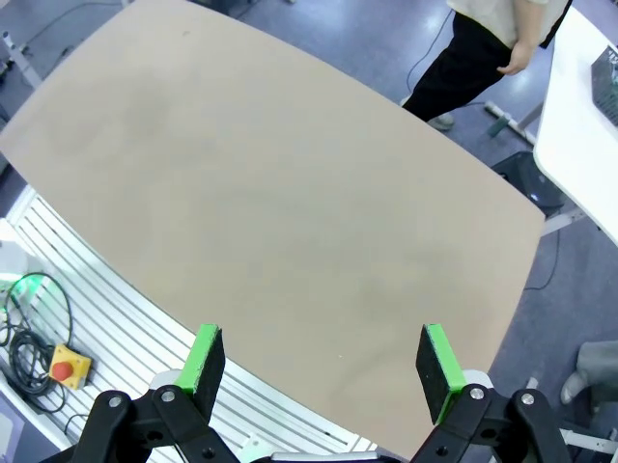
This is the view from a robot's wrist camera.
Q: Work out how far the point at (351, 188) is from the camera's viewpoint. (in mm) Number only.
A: 634
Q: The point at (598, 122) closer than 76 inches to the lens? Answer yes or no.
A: Yes.
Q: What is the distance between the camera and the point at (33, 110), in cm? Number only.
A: 60.8
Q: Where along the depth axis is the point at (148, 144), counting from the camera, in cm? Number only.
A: 61.4
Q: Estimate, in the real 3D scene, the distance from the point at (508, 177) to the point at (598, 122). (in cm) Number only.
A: 54.9
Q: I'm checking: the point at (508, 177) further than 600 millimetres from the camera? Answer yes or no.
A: Yes.
